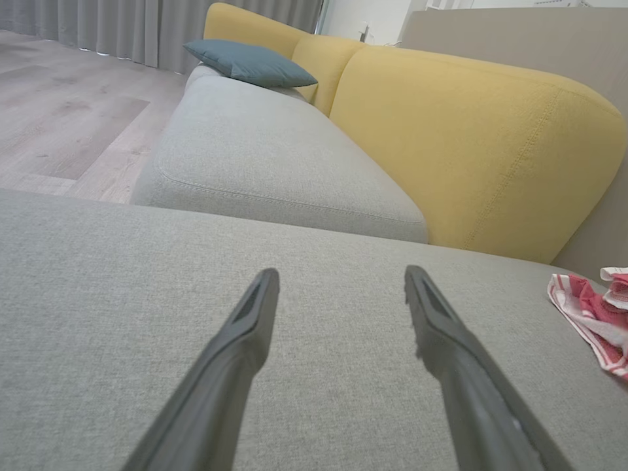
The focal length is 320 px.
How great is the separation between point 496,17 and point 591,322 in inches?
45.47

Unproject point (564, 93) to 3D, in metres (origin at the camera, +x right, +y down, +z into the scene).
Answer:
(0.447, -0.257, 0.537)

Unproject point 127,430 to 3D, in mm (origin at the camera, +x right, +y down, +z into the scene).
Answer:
(-90, 94, 154)

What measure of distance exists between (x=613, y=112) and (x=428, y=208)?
1.303 feet

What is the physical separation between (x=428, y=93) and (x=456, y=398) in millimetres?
910

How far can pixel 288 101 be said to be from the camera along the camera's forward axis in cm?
130.6

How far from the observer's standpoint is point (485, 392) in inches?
2.27

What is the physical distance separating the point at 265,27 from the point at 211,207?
2.464m

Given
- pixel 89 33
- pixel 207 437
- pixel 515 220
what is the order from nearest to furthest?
pixel 207 437
pixel 515 220
pixel 89 33

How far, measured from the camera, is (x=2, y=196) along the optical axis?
315 millimetres

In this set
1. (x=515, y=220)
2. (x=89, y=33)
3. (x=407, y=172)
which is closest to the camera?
(x=515, y=220)

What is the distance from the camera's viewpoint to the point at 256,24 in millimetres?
2438

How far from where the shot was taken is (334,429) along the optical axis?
0.579ft

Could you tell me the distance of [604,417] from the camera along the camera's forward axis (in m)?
0.232

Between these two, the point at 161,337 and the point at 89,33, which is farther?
the point at 89,33

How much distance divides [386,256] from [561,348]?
20.7cm

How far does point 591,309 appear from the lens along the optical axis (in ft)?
1.080

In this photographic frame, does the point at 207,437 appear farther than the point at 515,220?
No

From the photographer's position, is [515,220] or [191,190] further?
[515,220]

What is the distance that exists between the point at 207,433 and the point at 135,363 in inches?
6.12

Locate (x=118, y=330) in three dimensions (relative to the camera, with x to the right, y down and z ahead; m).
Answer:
(-0.119, 0.058, 0.200)

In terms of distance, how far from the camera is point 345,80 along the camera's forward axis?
1428mm

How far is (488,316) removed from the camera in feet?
1.023
